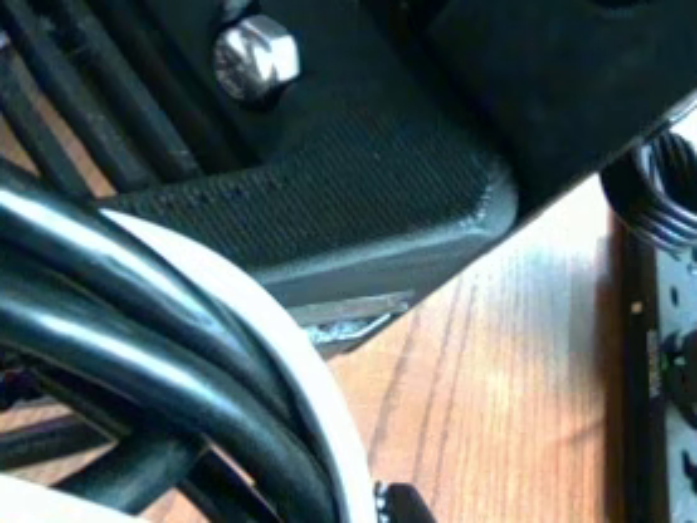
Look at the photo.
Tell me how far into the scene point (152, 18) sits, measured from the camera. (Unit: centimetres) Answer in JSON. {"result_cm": 7.4}
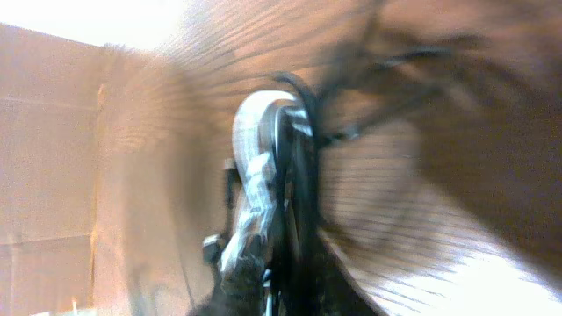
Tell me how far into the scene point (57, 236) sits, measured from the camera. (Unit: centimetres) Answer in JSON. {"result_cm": 78.5}
